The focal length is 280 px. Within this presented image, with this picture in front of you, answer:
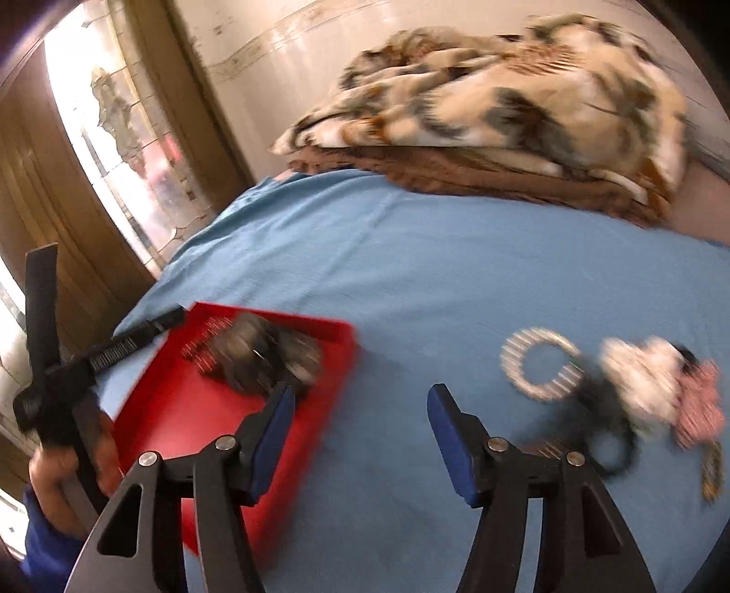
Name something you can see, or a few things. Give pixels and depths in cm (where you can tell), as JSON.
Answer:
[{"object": "grey gauzy scrunchie", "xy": [269, 351], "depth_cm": 22.7}, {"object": "pearl bracelet", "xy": [540, 362]}]

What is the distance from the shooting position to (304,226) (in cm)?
47.8

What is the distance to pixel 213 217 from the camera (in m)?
0.960

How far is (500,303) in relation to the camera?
25.6cm

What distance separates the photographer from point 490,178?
1.264 ft

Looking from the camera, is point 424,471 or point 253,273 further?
point 253,273

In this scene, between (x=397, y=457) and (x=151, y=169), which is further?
(x=151, y=169)

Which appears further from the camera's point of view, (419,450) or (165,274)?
(165,274)

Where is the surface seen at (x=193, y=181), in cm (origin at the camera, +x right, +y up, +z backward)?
(-63.1, 51.4, -84.1)

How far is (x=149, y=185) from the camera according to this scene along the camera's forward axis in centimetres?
70.4

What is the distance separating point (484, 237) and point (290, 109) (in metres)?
0.921

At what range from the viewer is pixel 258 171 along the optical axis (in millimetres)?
1053

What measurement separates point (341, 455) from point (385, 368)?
0.085 metres

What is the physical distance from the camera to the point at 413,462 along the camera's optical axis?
18.2 cm

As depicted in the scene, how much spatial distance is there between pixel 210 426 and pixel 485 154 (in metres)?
0.531

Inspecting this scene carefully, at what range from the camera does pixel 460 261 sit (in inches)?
12.31

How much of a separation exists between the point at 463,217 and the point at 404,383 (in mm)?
276

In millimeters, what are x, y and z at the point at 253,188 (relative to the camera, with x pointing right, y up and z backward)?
(-293, 354, -681)
